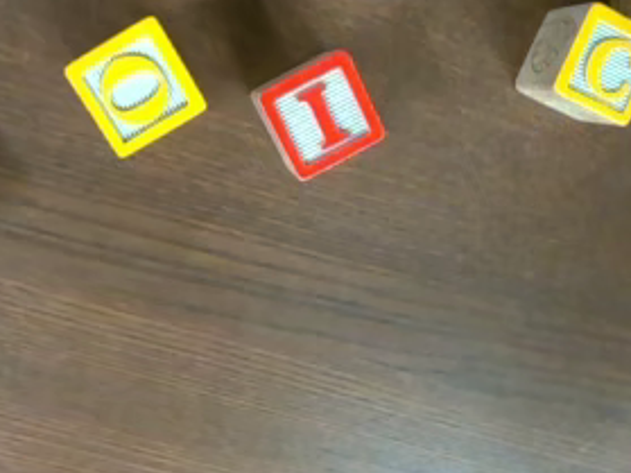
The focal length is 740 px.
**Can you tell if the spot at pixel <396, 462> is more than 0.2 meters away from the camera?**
yep

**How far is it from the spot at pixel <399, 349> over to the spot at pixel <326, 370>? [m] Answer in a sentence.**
It comes to 0.028 meters.

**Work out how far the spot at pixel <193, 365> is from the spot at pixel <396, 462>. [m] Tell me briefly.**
Around 0.089 meters.

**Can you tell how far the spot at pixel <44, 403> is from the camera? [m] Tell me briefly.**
Roughly 0.258 meters from the viewpoint.

